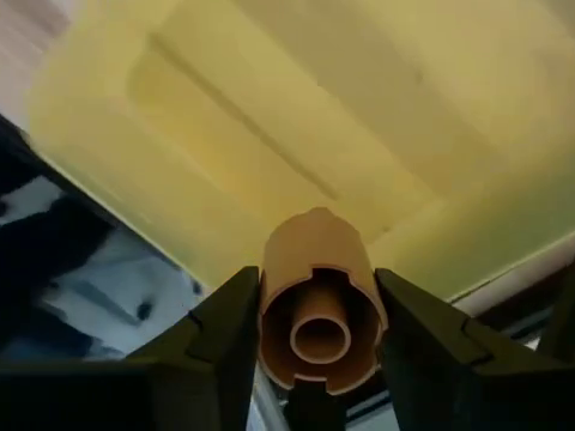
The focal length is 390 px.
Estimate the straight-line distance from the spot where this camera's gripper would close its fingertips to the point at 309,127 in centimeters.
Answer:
12.0

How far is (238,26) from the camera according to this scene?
0.19 meters

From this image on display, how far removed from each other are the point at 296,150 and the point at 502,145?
106 millimetres

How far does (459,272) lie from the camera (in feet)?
0.63

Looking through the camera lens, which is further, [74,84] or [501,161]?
[501,161]

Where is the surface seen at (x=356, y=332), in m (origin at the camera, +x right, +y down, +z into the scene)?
(0.017, 0.029, 0.096)

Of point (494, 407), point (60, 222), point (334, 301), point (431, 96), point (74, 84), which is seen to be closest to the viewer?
point (494, 407)

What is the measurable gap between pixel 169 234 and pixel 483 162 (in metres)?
0.16

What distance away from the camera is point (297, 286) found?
98 millimetres

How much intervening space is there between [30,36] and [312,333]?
218mm

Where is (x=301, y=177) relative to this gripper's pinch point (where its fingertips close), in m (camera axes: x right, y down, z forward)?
(-0.001, -0.041, 0.116)

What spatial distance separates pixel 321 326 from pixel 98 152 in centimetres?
13.7

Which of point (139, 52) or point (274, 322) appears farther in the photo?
point (139, 52)

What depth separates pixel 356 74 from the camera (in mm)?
193

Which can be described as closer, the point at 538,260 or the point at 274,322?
the point at 274,322

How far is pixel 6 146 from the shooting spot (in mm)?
240

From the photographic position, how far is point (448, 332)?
2.73 inches

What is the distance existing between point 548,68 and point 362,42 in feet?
0.28

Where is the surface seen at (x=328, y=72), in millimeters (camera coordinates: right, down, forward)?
(20, -71, 194)

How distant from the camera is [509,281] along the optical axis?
228 millimetres

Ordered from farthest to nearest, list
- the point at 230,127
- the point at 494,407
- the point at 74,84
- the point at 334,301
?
the point at 230,127 > the point at 74,84 > the point at 334,301 > the point at 494,407

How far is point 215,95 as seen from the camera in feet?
0.68

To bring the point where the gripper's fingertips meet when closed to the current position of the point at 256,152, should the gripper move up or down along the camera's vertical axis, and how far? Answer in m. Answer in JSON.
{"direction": "up", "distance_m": 0.055}

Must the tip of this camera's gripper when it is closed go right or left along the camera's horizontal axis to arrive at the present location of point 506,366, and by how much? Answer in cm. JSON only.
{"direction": "right", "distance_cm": 2.4}

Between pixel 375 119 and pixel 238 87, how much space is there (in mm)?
73

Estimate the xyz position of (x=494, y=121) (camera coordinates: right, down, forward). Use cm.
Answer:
(10.3, -4.7, 19.5)

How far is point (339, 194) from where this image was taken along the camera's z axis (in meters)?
0.23
